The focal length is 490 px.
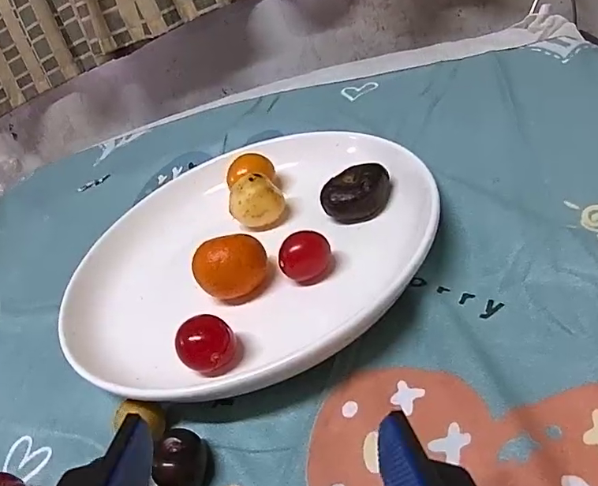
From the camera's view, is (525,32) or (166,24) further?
(166,24)

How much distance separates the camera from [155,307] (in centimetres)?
31.7

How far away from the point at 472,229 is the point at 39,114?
127.4cm

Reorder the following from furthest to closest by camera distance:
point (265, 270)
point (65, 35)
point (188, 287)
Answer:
point (65, 35), point (188, 287), point (265, 270)

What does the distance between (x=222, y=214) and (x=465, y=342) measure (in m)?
0.228

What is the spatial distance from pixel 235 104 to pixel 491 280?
45.4 centimetres

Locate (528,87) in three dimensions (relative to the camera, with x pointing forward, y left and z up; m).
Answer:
(0.384, -0.205, 0.143)

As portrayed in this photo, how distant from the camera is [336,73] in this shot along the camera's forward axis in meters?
0.598

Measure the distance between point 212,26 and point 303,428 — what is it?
1.030 meters

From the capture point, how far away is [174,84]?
3.688 feet

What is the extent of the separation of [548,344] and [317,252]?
135mm

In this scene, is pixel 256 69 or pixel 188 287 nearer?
pixel 188 287

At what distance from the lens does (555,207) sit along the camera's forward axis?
26.2 centimetres

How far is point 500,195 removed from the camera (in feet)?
0.948

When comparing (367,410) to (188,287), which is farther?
(188,287)

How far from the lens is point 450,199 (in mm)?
302

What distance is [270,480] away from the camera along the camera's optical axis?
0.625 feet

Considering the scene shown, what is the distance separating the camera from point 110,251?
361 mm

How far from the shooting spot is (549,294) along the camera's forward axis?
0.215 metres

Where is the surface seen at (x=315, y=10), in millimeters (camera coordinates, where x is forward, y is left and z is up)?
(992, -42, 518)

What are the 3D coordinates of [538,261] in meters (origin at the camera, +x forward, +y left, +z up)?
(0.235, -0.127, -0.007)

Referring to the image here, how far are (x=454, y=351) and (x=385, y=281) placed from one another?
0.060 meters

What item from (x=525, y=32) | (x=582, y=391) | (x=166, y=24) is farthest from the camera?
(x=166, y=24)
